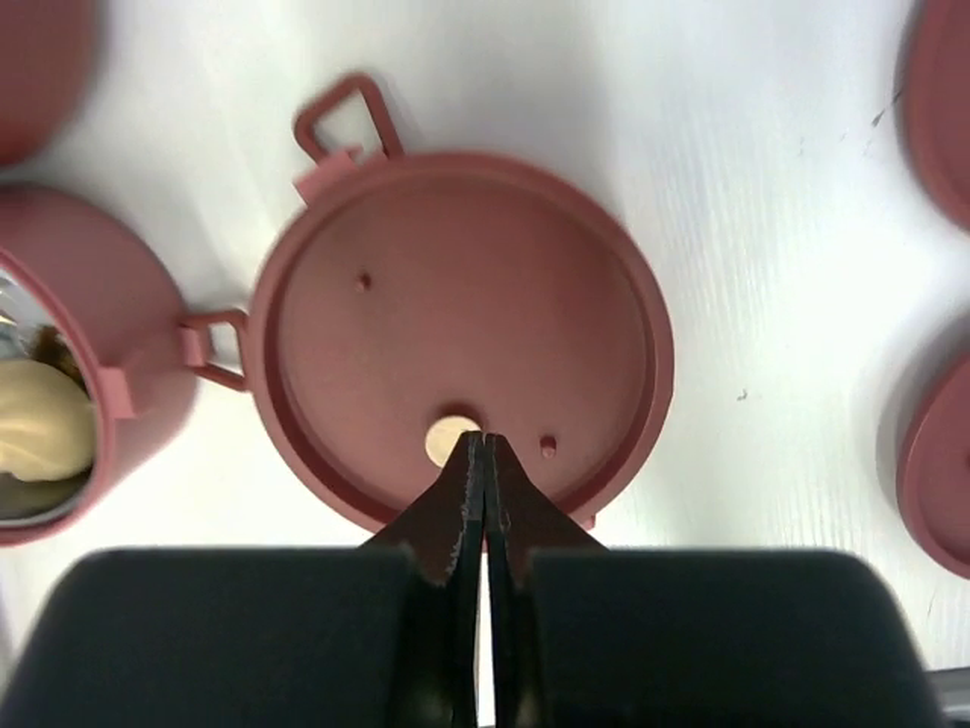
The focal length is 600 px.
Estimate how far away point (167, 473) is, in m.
0.306
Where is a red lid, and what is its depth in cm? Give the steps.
Position in the image: (446, 284)
Opposite edges: (271, 252), (648, 450)
Size in pixels = √((648 - 271)² + (450 - 252)²) = 426 px
Actual size ≈ 14.0 cm
Distance from the camera = focal length × actual size / size in pixels = 600 × 14.0 / 426 = 19.7 cm
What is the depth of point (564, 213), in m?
0.182
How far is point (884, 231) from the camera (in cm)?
23.9
